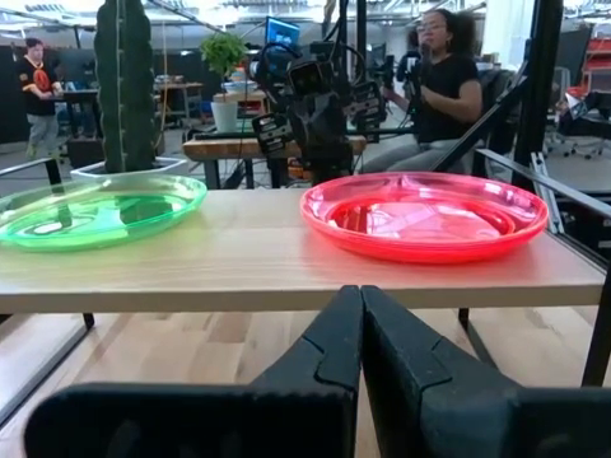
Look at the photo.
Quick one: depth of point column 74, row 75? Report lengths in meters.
Roughly 4.749 m from the viewpoint.
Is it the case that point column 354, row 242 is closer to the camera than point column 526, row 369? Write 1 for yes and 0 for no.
1
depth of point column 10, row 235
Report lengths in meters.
Close to 0.265 m.
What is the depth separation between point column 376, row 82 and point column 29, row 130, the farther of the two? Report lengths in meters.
That's about 4.533 m.
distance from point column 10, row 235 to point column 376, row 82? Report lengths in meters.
Straight line: 0.464 m.
